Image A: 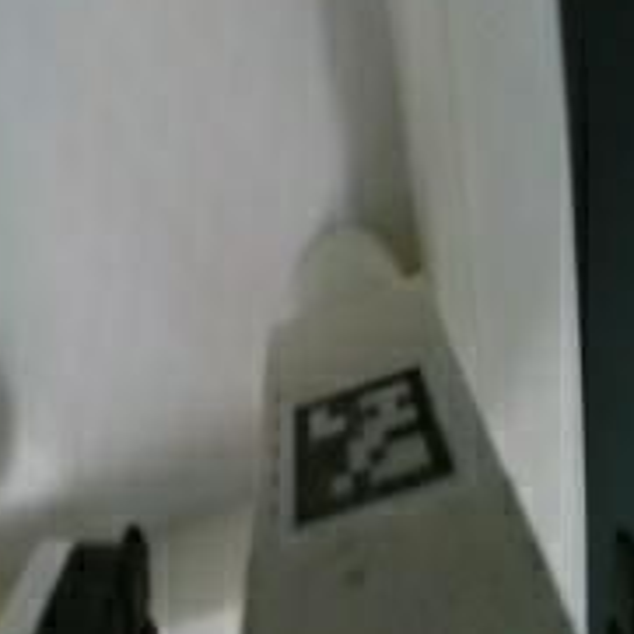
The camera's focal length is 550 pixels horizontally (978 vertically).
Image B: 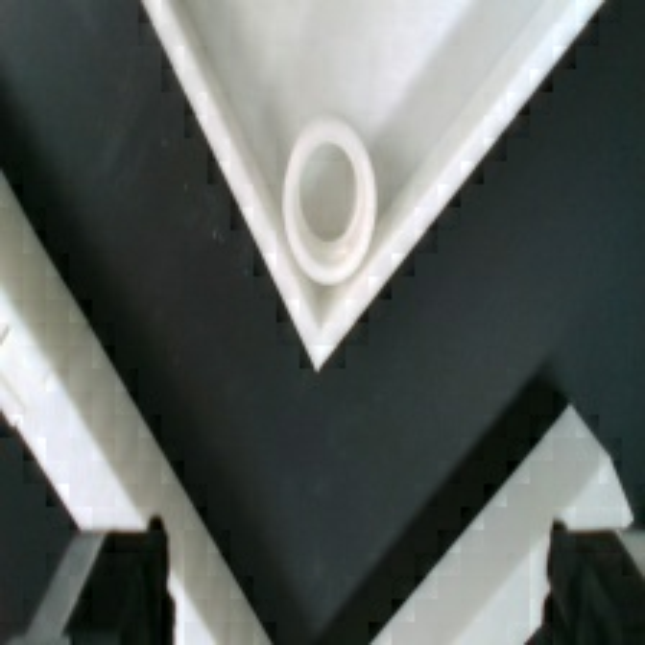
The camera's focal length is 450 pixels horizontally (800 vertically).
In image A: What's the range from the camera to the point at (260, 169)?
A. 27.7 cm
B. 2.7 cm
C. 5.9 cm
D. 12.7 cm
D
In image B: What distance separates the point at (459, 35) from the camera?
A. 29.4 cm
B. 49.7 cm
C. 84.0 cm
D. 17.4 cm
D
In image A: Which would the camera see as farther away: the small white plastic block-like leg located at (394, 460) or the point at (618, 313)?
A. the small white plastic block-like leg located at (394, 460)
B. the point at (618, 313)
B
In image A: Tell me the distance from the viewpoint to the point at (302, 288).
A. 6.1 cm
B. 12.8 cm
B
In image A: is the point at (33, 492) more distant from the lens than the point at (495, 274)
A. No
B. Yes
B
